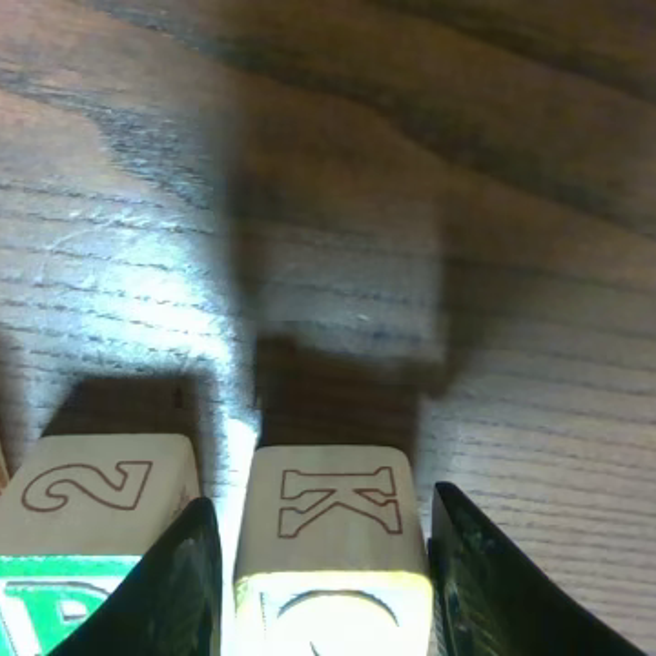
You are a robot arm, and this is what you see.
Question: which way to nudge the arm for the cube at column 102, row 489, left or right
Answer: Left for the cube at column 102, row 489.

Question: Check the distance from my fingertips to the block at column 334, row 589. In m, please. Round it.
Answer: Around 0.01 metres, I'd say.

